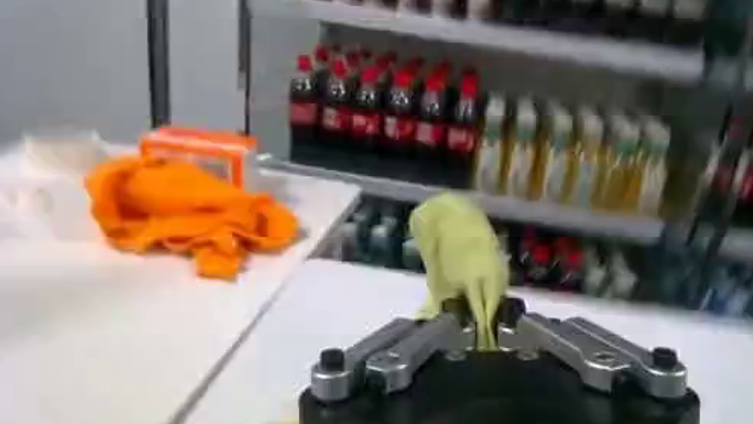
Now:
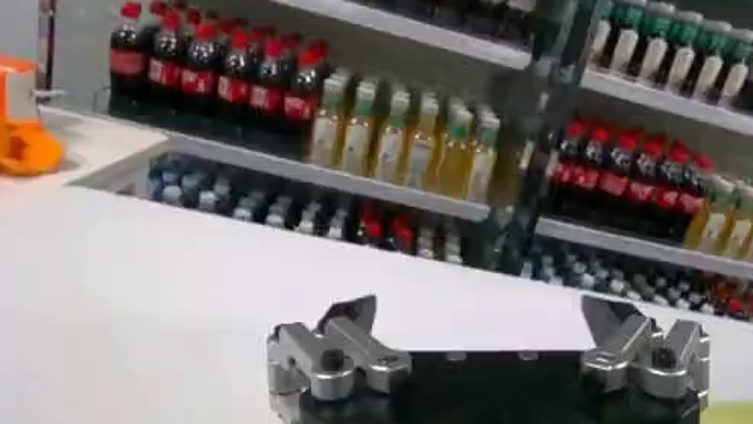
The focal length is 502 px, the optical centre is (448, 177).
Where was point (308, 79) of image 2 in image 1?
[470, 110]
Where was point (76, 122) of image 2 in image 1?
[285, 182]
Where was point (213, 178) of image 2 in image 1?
[378, 210]
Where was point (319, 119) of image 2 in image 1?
[482, 148]
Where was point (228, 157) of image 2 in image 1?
[397, 193]
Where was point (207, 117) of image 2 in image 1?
[376, 157]
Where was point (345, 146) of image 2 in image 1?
[509, 173]
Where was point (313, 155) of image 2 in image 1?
[478, 185]
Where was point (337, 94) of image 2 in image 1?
[498, 122]
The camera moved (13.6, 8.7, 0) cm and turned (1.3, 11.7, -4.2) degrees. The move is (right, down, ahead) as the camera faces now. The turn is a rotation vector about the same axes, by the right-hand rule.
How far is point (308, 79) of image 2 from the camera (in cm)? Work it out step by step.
In image 1: (470, 110)
Lens distortion: small
Corrected for the turn = (470, 110) rotated by (-1.3, -11.7, 4.2) degrees = (371, 119)
Disparity in x = 371 - 308 = 63 px
Pixels from centre = 371 - 448 = -77 px
Depth = (focal length * move right - pixels from centre * move ahead) / disparity = (502 * 13.6 - (-77) * 0) / 63 = (6827.2 - 0) / 63 = 6827.2 / 63 = 108.4 cm
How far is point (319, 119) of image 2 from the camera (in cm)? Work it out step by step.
In image 1: (482, 148)
Lens distortion: small
Corrected for the turn = (482, 148) rotated by (-1.3, -11.7, 4.2) degrees = (381, 158)
Disparity in x = 381 - 319 = 62 px
Pixels from centre = 381 - 448 = -67 px
Depth = (focal length * move right - pixels from centre * move ahead) / disparity = (502 * 13.6 - (-67) * 0) / 62 = (6827.2 - 0) / 62 = 6827.2 / 62 = 110.1 cm
